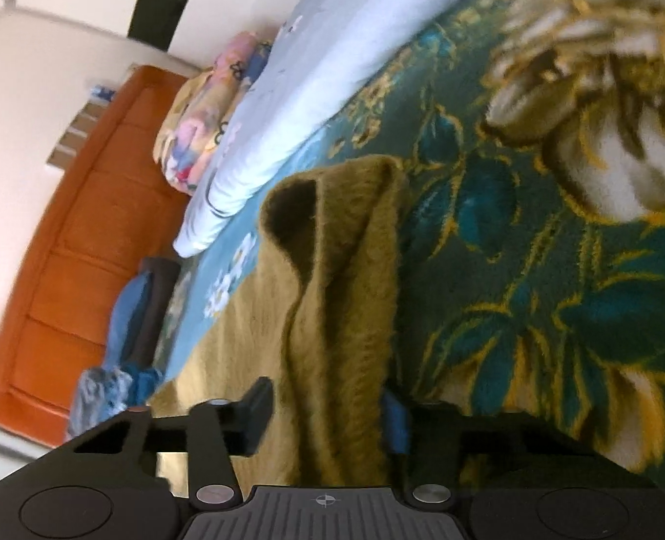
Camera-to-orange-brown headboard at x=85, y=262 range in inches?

approx. 44.0 inches

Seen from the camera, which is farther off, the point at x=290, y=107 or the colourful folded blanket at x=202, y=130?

the colourful folded blanket at x=202, y=130

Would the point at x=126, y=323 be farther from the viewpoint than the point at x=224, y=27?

no

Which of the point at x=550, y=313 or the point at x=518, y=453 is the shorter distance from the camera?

the point at x=518, y=453

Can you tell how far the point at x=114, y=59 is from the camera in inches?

approx. 59.2 inches

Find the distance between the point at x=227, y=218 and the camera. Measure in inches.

approx. 25.6 inches

